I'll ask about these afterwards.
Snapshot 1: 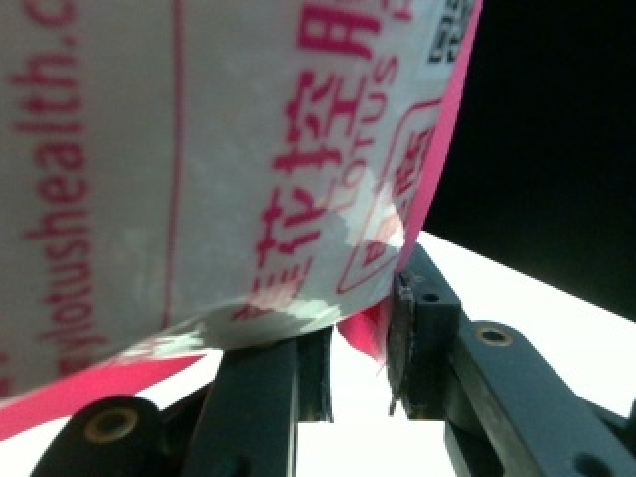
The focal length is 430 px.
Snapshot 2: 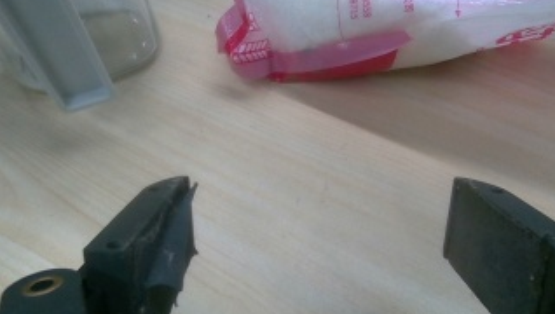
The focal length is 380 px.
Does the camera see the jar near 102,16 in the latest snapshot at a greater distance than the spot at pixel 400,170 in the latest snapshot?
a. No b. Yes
b.
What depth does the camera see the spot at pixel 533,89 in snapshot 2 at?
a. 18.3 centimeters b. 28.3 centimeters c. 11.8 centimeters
a.
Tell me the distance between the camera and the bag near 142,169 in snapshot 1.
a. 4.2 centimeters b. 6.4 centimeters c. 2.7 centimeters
a.
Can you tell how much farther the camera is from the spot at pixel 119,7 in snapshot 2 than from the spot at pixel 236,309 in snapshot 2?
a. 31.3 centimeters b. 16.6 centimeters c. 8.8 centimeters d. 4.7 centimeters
c.
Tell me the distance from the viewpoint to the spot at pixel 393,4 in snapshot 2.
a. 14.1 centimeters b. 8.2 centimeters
a.
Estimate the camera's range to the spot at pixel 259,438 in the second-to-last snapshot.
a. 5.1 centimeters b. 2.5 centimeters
a.
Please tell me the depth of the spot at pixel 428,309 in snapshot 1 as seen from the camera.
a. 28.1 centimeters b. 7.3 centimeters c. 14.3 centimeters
b.
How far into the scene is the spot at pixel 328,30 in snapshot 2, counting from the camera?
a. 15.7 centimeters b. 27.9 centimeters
a.
